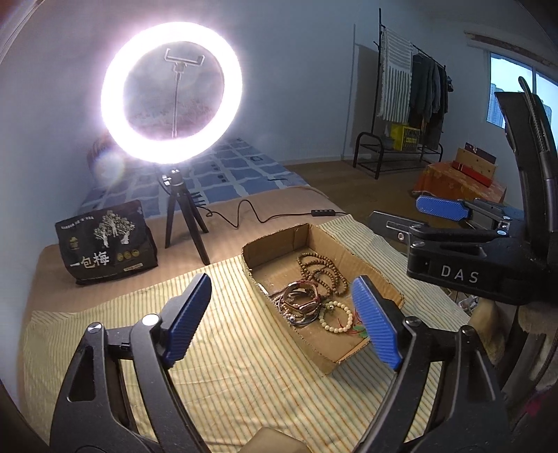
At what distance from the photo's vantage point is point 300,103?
5.504 ft

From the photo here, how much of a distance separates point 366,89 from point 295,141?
101.5cm

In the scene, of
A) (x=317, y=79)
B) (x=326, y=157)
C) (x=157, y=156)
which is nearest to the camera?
(x=157, y=156)

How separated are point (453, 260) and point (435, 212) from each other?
114mm

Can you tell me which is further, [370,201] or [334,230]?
[370,201]

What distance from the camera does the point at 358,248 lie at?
1.541 feet

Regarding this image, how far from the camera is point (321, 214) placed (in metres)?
0.60

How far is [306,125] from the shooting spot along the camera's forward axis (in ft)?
5.96

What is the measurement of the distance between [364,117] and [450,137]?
1341 mm

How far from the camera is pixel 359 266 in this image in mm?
362

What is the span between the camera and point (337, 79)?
65.62 inches

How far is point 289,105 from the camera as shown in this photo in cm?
165.0

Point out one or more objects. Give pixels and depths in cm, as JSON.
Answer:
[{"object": "beads", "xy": [322, 271], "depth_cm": 40.3}, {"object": "striped cloth", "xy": [226, 365], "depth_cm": 24.7}, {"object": "box", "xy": [384, 282], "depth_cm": 32.0}]

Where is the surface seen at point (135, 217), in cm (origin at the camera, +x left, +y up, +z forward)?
(29.0, 0.4, 36.2)

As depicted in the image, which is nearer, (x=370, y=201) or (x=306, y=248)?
(x=306, y=248)

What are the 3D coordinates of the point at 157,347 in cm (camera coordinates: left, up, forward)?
(4.7, -4.9, 6.1)

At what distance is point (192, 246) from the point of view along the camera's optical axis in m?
0.47

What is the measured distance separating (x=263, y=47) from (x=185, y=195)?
157.5 centimetres
